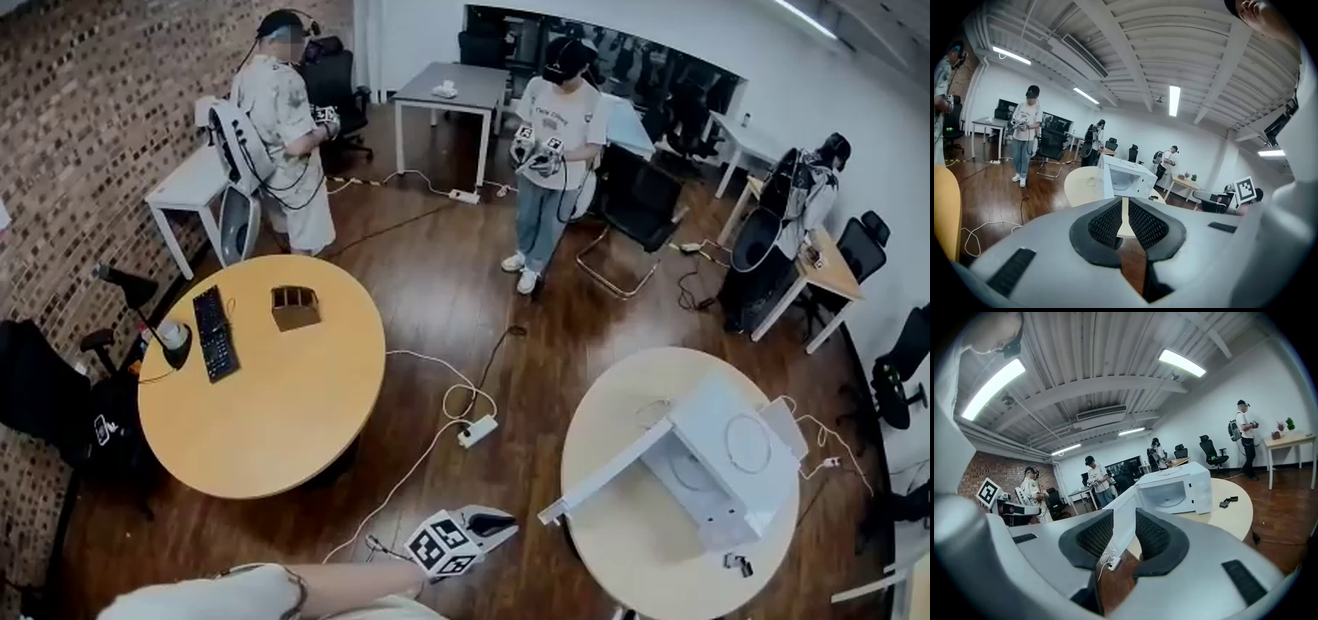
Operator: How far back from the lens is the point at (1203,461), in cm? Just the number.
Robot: 242
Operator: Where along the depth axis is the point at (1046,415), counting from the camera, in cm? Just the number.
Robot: 182
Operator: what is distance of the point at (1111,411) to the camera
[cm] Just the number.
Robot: 228
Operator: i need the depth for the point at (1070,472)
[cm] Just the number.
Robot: 404
